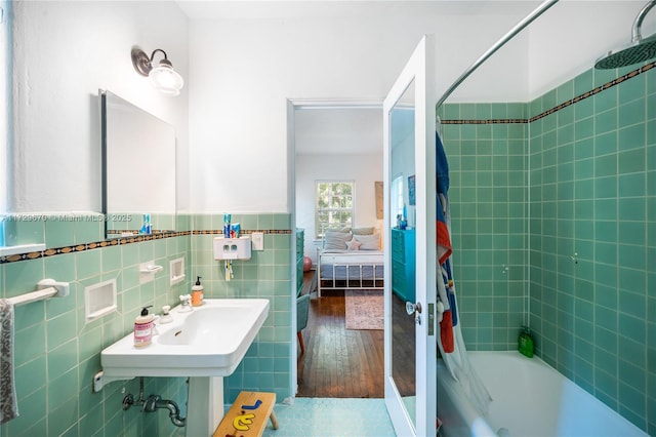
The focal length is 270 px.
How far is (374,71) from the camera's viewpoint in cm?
178

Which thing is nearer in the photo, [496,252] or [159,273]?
[159,273]

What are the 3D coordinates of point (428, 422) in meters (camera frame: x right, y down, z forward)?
(0.40, 0.81, 1.07)

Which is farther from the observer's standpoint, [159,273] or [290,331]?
[290,331]

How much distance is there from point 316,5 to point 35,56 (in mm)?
1430

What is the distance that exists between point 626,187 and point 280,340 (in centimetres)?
202

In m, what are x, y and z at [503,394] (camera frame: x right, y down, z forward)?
(1.05, 1.05, 1.60)

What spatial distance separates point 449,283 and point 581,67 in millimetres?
1352

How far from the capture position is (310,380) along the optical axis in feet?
6.88

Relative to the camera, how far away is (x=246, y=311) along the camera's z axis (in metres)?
1.57

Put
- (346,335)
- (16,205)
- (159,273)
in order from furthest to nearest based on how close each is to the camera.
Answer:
1. (346,335)
2. (159,273)
3. (16,205)

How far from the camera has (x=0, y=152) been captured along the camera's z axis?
773mm

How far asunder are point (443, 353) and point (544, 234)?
1.01 meters

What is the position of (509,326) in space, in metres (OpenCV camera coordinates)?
(1.19, 0.71, 1.76)

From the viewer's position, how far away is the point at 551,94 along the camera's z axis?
62.9 inches

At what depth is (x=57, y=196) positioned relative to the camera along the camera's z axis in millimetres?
944

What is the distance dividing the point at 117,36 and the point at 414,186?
4.94 ft

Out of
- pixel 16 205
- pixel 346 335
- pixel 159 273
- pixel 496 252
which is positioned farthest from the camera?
pixel 346 335

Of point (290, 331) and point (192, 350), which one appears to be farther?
point (290, 331)

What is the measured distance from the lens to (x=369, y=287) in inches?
179

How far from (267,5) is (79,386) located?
2.13 m

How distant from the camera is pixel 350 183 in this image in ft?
20.5

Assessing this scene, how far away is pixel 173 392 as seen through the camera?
1.57m
